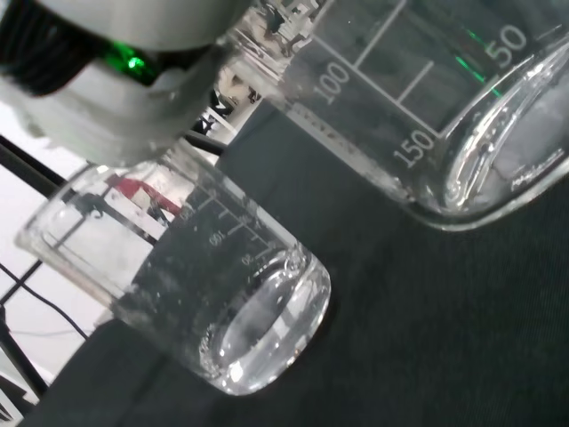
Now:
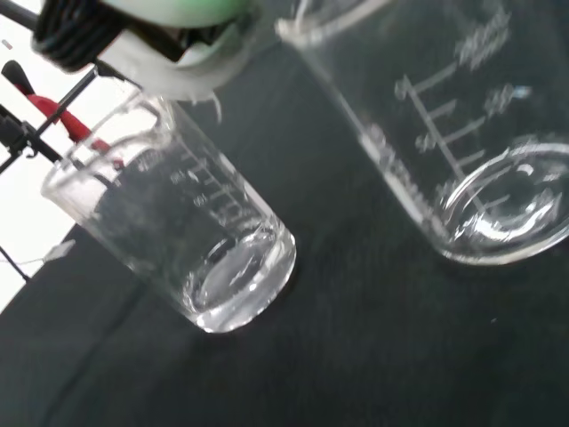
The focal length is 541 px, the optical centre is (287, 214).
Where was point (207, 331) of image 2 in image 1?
[230, 394]
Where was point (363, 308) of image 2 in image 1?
[411, 350]
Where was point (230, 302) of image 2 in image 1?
[254, 355]
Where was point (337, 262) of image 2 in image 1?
[378, 295]
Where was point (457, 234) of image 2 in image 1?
moved
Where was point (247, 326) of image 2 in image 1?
[274, 383]
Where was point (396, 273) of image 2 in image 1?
[451, 300]
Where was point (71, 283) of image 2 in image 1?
[112, 347]
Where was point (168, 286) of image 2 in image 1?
[176, 340]
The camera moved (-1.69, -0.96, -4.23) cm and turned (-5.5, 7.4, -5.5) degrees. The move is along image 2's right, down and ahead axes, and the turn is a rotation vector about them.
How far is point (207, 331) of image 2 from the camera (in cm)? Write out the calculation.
Same point in image 1: (230, 394)
Lens distortion: small
With the camera's turn undone = (230, 394) rotated by (5.5, -7.4, 5.5) degrees = (146, 332)
Parallax in x = 146 - 207 = -61 px
Pixels from centre = 146 - 287 = -141 px
Depth = (focal length * move right - pixels from centre * move ahead) / parallax = (541 * (-1.69) - (-141) * (-4.23)) / (-61) = (-914.29 - 596.43) / (-61) = -1510.72 / (-61) = 24.8 cm
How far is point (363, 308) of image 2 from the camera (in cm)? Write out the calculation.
Same point in image 1: (411, 350)
Lens distortion: small
With the camera's turn undone = (411, 350) rotated by (5.5, -7.4, 5.5) degrees = (327, 301)
Parallax in x = 327 - 363 = -36 px
Pixels from centre = 327 - 287 = 40 px
Depth = (focal length * move right - pixels from centre * move ahead) / parallax = (541 * (-1.69) - 40 * (-4.23)) / (-36) = (-914.29 - (-169.2)) / (-36) = -745.09 / (-36) = 20.7 cm
